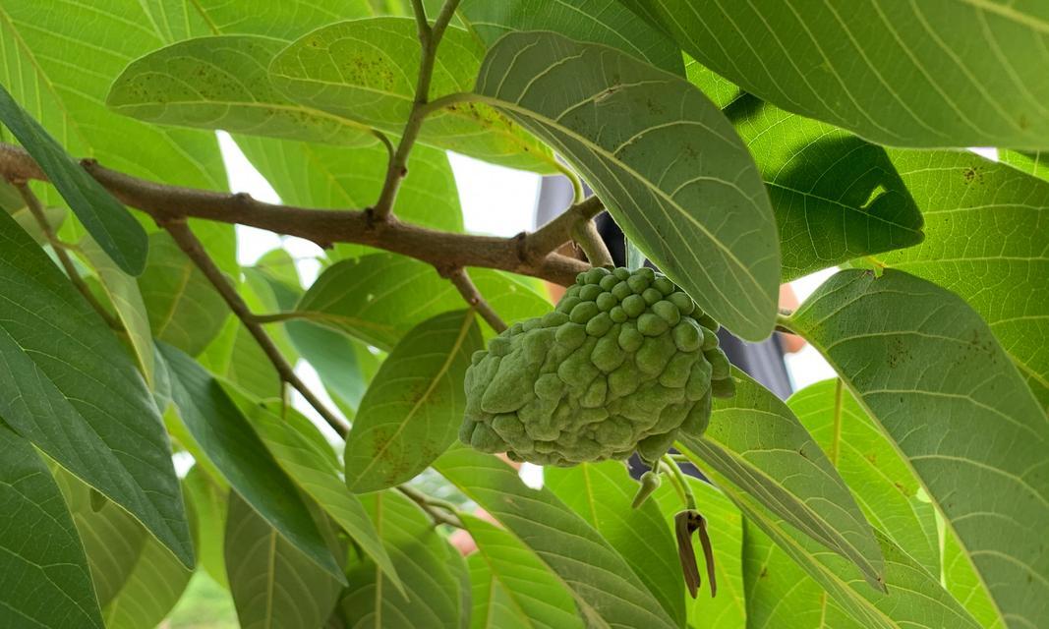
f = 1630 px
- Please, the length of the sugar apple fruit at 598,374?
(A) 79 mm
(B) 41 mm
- A
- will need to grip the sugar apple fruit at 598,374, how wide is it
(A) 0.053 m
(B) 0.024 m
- A
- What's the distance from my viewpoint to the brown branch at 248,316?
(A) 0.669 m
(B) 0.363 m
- A
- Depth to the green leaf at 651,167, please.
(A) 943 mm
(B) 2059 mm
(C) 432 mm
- C
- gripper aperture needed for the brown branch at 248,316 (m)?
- 0.005 m
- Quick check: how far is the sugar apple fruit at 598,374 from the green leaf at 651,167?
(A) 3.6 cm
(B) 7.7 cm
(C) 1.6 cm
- B
